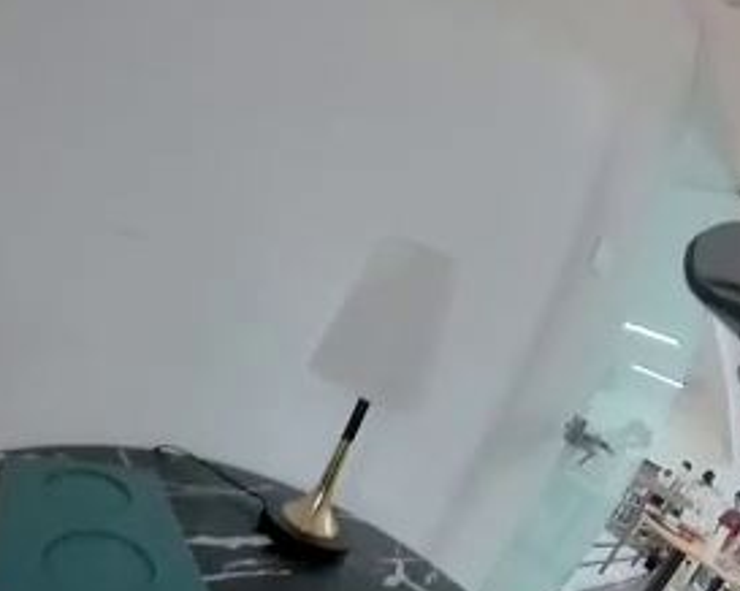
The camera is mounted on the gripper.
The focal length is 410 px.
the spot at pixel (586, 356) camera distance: 114.2 cm
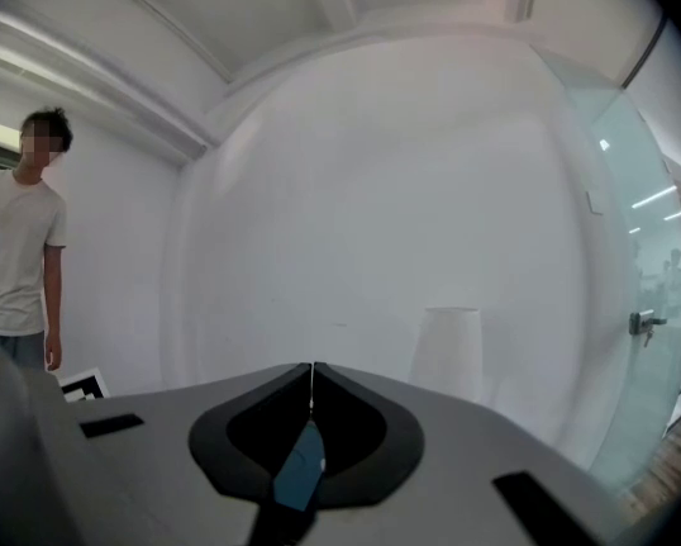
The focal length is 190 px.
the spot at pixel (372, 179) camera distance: 62.8 cm
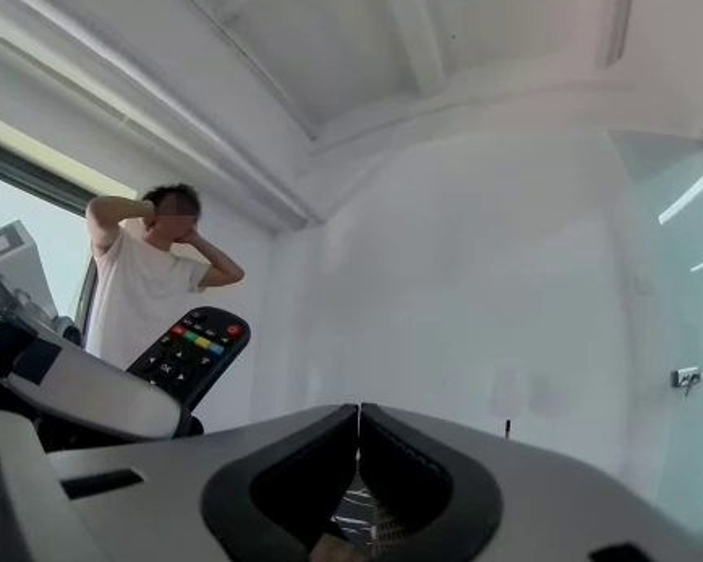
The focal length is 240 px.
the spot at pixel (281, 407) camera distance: 144.6 cm
